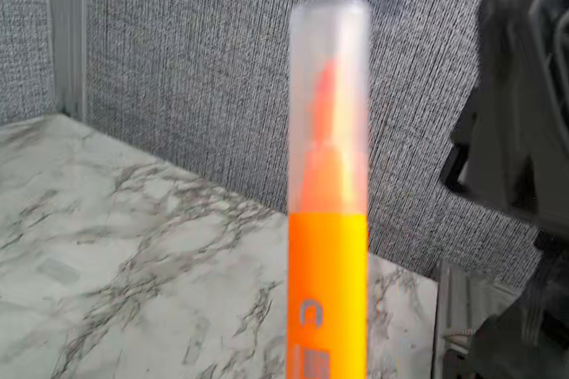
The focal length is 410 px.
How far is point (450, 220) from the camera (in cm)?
67.1
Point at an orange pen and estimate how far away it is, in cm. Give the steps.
Position in the image: (327, 348)
Edges: (287, 285), (368, 286)
Span in the image = √((368 − 287)² + (286 − 285)²) = 81 px
Real span ≈ 1.4 cm
Depth = focal length × real span / span in the image = 410 × 1.4 / 81 = 7.1 cm
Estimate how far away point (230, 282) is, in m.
0.496
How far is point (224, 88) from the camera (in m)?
0.691
